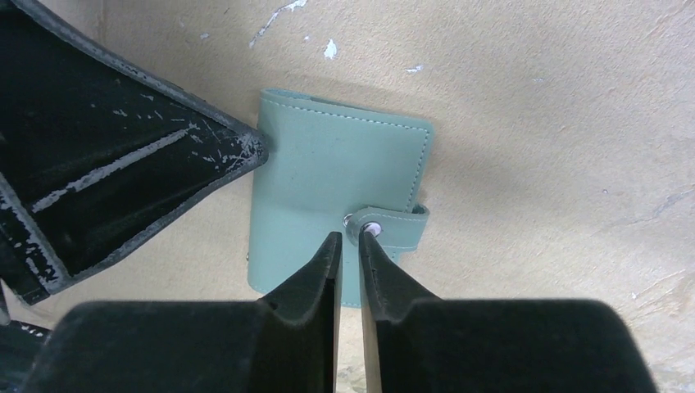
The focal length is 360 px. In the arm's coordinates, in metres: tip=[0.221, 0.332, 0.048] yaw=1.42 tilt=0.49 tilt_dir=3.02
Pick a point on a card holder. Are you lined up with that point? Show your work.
Card holder: at (336, 180)
Going straight down, the gripper lands at: (351, 220)
Offset right in the picture ~ -0.006 m
Offset up in the picture ~ 0.019 m
Picture right, in the arm's axes = (cos(yaw), sin(yaw)) = (cos(1.42), sin(1.42)) = (0.150, 0.989)
Picture up, in the arm's axes = (-sin(yaw), cos(yaw)) = (-0.989, 0.150)
Move = offset right * picture right + offset up * picture up = -0.006 * (0.150, 0.989) + 0.019 * (-0.989, 0.150) = (-0.020, -0.003) m
Goal = tip + move = (0.221, 0.332) + (-0.020, -0.003) = (0.201, 0.329) m
Length of the move = sqrt((-0.020)**2 + (-0.003)**2) = 0.02022 m
Lined up (within 0.02 m)? 0.02022 >= 0.02, so no
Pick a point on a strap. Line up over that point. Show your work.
Strap: at (402, 224)
Going straight down, the gripper lands at: (351, 220)
Offset right in the picture ~ 0.024 m
Offset up in the picture ~ -0.002 m
Picture right, in the arm's axes = (cos(yaw), sin(yaw)) = (cos(1.42), sin(1.42)) = (0.150, 0.989)
Picture up, in the arm's axes = (-sin(yaw), cos(yaw)) = (-0.989, 0.150)
Move = offset right * picture right + offset up * picture up = 0.024 * (0.150, 0.989) + (-0.002) * (-0.989, 0.150) = (0.006, 0.023) m
Goal = tip + move = (0.221, 0.332) + (0.006, 0.023) = (0.227, 0.355) m
Length of the move = sqrt(0.006**2 + 0.023**2) = 0.024 m
Lined up before the move (within 0.02 m)? 0.024 >= 0.02, so no
